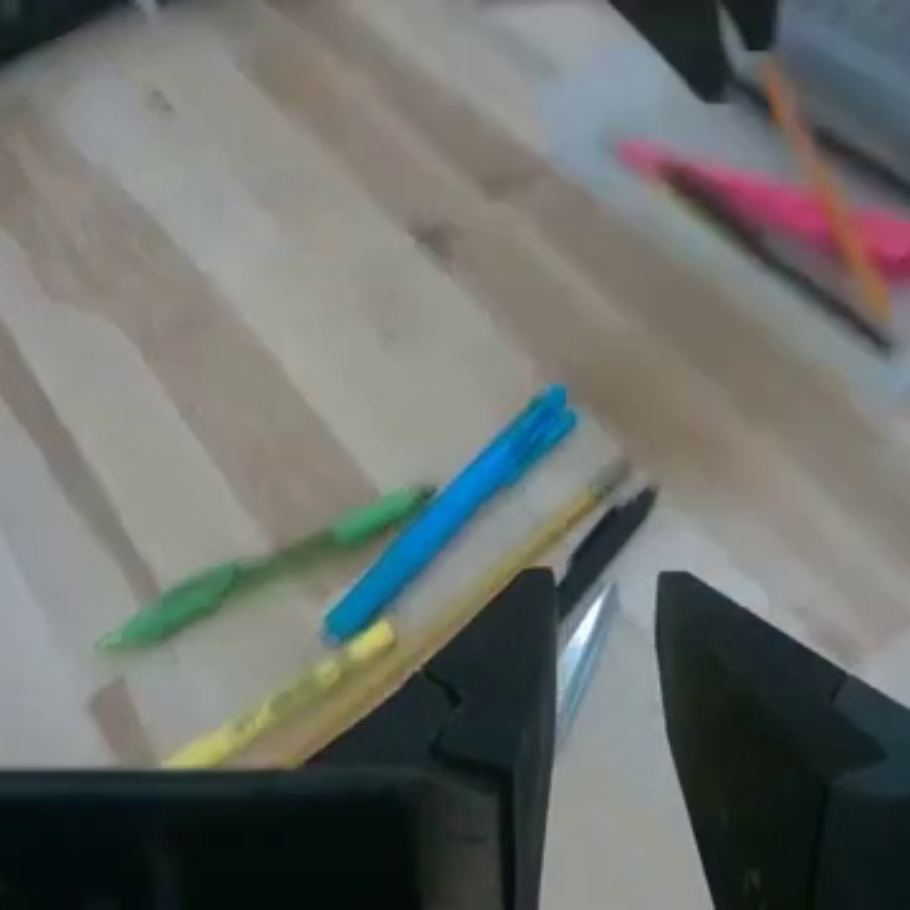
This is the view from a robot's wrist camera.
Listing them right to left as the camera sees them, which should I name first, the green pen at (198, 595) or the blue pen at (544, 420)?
the blue pen

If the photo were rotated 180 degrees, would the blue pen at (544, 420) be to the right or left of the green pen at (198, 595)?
left

